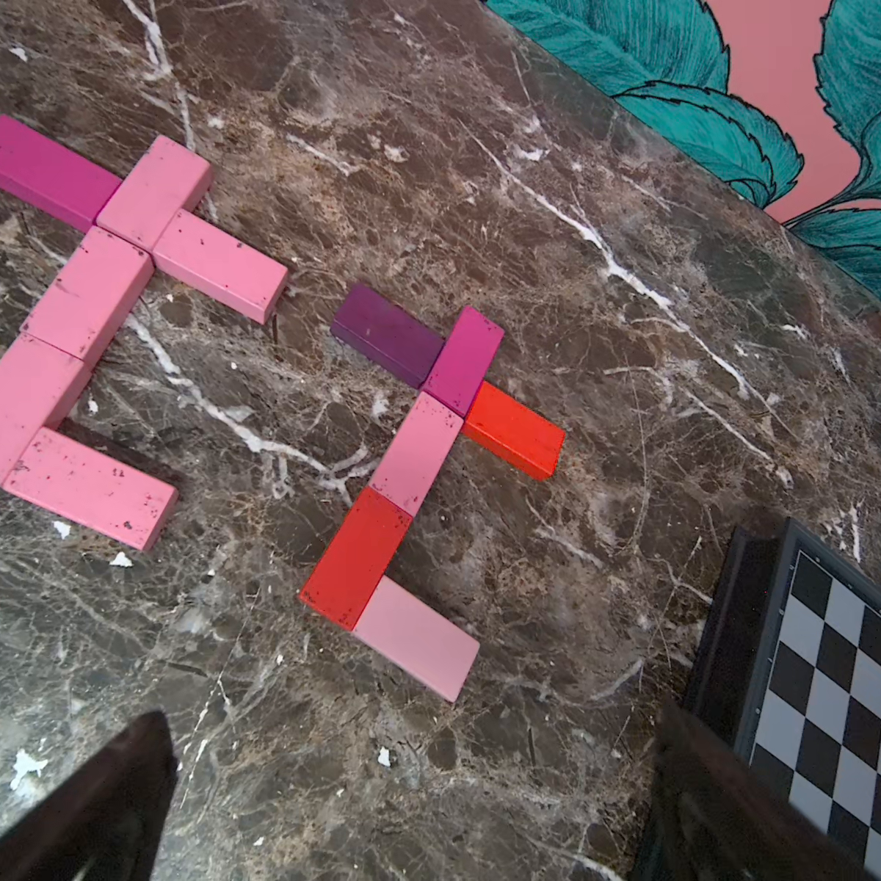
(1) Tell me which way, left or right, the TCP should go for the magenta block near (27, 163).
[A] right [B] left
Solution: B
(2) how far away is the red foot block near (340, 585) from the camera in this shot
[A] 23.8 centimeters [B] 11.4 centimeters
Solution: A
(3) For the tool to point directly at the magenta block near (27, 163), does it move up or down in the camera picture?
[A] up [B] down
Solution: A
(4) How far must you still advance to be level with the magenta block near (27, 163)?
[A] 32.8 centimeters [B] 51.4 centimeters [C] 80.6 centimeters [D] 20.9 centimeters
Solution: D
(5) What's the left-right separation from the fingertips to the pale pink block near (404, 628)?
Solution: left 0.5 centimeters
(6) What's the approach-axis offset to the pale pink block near (404, 628) from the fingertips?
[A] 21.9 centimeters [B] 11.8 centimeters [C] 6.3 centimeters
Solution: B
